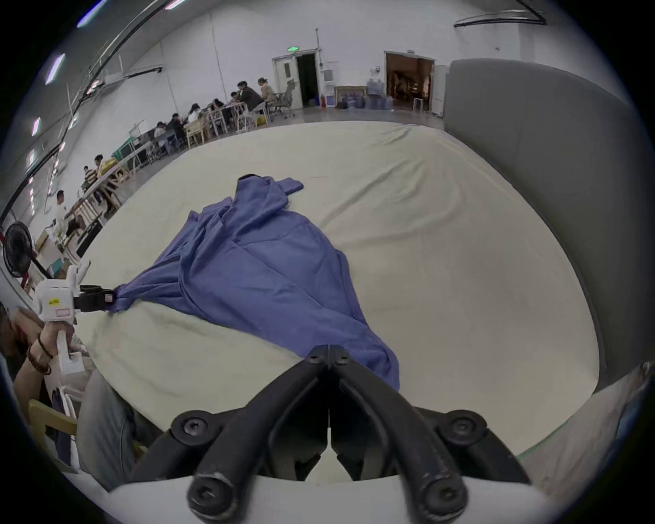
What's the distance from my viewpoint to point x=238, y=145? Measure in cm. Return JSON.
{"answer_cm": 88.4}
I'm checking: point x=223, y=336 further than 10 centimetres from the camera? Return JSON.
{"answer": true}
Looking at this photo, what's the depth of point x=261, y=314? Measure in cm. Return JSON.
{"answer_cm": 24.3}
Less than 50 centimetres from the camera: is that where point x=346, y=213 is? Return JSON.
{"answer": true}
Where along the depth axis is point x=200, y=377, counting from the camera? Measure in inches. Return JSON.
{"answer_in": 7.7}
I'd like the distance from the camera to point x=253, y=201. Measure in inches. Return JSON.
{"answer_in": 16.0}
